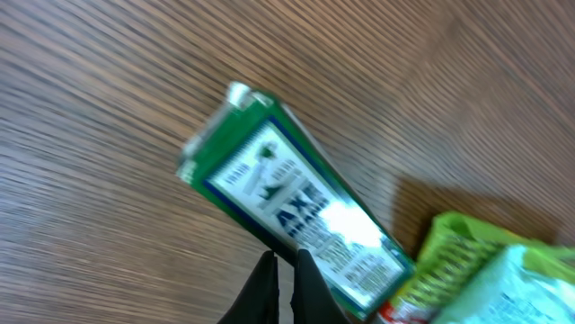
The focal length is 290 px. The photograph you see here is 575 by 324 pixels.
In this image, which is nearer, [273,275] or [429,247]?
[273,275]

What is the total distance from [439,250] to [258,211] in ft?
0.312

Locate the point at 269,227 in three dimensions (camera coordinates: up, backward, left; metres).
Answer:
(-0.020, -0.089, 0.006)

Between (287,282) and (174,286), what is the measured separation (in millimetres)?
49

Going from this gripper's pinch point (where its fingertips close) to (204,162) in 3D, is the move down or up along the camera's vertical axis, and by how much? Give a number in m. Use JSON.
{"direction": "up", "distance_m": 0.034}

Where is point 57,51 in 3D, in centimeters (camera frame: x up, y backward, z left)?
(3.2, -8.4, 6.7)

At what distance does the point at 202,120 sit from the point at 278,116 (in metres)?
0.034

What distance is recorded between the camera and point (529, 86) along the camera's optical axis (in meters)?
0.140

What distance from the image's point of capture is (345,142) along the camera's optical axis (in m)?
0.120

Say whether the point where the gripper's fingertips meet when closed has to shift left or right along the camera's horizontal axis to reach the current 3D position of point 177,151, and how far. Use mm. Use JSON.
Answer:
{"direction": "left", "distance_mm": 38}

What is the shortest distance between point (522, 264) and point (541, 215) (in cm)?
6.8

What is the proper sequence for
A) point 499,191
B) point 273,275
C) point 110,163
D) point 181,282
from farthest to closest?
1. point 499,191
2. point 181,282
3. point 110,163
4. point 273,275

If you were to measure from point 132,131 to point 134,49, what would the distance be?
2.6cm

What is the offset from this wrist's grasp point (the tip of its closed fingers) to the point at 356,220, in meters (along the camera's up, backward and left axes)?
(0.014, -0.003, -0.024)

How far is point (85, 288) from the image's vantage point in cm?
10.8

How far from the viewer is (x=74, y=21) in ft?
0.271

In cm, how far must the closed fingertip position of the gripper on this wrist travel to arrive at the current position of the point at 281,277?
4.1

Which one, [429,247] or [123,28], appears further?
[429,247]

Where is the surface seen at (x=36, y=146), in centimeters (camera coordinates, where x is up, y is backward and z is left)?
(0.5, -8.9, 7.8)

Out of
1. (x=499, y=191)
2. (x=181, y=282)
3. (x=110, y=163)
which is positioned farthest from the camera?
(x=499, y=191)

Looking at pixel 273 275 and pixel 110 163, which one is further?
pixel 110 163

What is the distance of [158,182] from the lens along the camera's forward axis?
0.103 meters

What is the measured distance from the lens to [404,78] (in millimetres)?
119

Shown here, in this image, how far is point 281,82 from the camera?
4.13 inches

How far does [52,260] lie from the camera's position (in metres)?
0.101

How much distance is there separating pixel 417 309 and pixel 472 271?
0.102 ft

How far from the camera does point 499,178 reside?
6.08 inches
